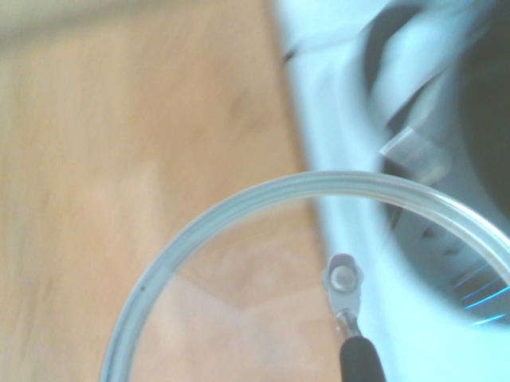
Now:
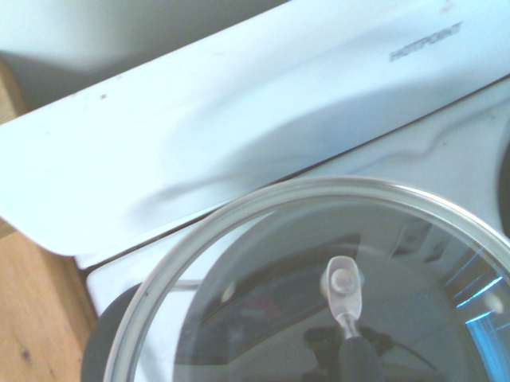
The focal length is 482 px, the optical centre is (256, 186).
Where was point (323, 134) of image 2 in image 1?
out of view
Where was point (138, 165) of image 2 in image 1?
out of view
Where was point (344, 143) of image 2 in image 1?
out of view
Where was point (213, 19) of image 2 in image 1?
out of view
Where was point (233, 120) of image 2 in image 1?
out of view
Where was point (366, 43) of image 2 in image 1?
out of view
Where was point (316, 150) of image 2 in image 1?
out of view
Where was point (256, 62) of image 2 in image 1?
out of view
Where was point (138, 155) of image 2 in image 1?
out of view
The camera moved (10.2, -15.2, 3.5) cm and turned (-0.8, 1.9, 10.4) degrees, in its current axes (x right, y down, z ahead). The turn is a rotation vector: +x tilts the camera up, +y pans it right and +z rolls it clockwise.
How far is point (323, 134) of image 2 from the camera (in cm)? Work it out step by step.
In image 1: out of view, so can't triangulate
Estimated depth ≈ 31.4 cm
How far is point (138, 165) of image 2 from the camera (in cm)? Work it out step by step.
In image 1: out of view, so can't triangulate
Estimated depth ≈ 25.6 cm
